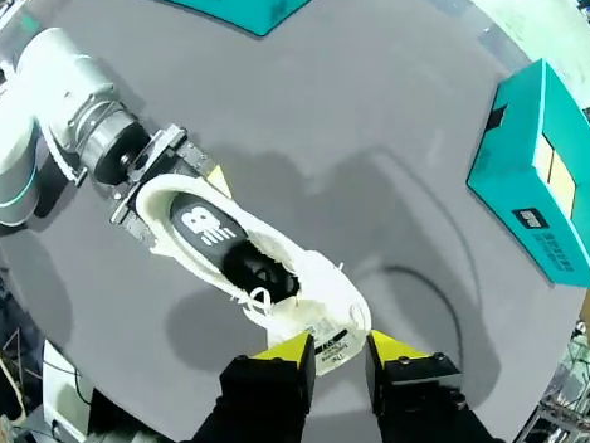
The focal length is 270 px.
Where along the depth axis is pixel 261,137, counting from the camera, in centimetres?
33.7 centimeters
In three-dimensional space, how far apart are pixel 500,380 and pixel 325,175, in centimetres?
54.3 centimeters
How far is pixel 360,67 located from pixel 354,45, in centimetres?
4.7 centimeters
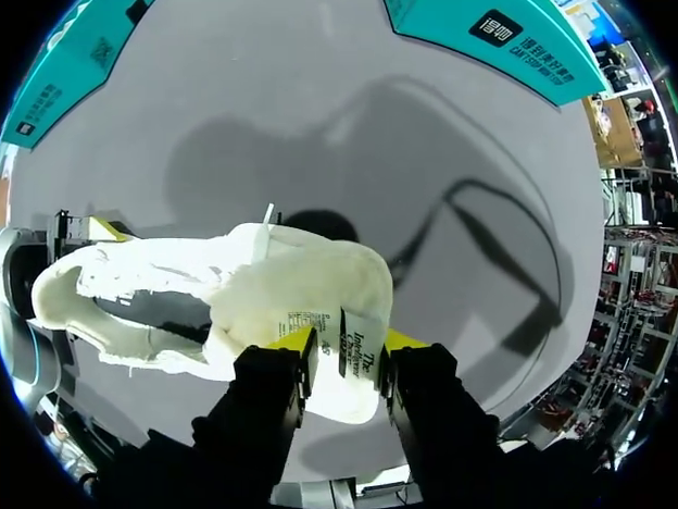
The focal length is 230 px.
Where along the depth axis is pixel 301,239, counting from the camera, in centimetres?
17.6 centimeters
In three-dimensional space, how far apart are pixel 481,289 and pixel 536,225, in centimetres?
13.2 centimeters
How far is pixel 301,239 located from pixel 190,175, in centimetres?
11.8 centimeters
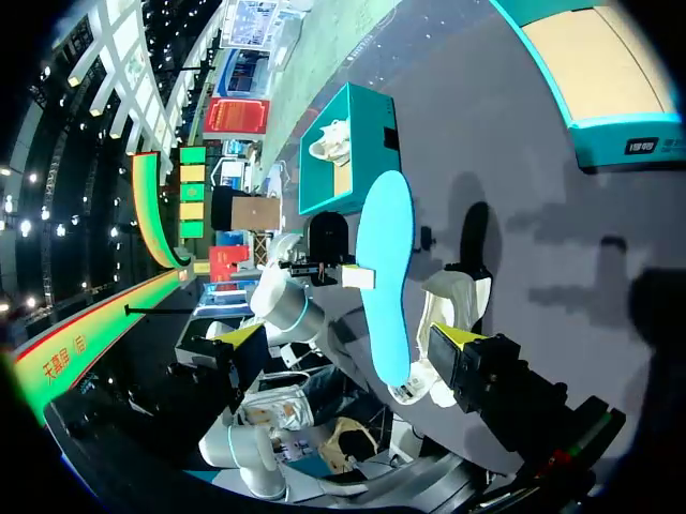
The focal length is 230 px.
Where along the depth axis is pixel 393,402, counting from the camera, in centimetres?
54.6 centimeters
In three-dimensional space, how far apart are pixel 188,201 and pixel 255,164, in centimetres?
271.4 centimeters
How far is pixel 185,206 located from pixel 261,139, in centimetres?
341.4 centimeters
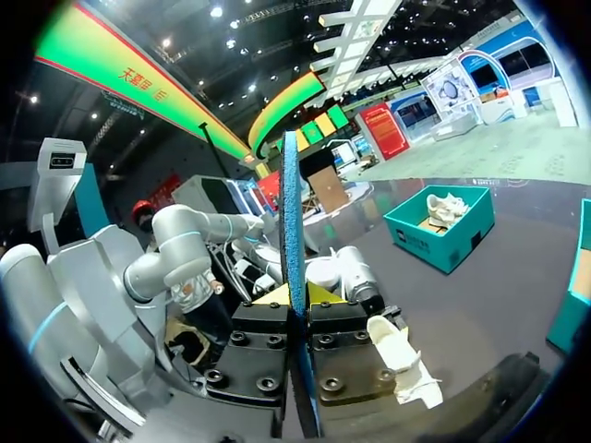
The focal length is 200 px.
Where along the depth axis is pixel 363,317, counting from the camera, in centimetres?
7.5 centimeters
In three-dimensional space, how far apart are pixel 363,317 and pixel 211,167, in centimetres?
820.7 centimeters
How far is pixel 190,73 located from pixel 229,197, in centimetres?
443.6 centimeters
